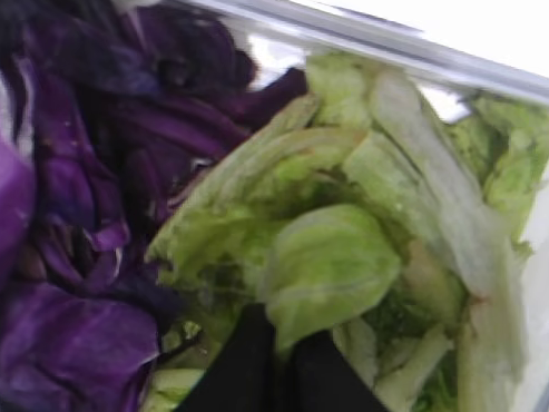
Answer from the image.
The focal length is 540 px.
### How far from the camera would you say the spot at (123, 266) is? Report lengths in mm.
148mm

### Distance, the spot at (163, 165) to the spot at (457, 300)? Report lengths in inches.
3.3in

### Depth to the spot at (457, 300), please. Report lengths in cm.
13.1cm

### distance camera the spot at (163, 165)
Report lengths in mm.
148mm

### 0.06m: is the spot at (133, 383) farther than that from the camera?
yep

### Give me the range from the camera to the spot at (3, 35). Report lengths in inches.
4.7in

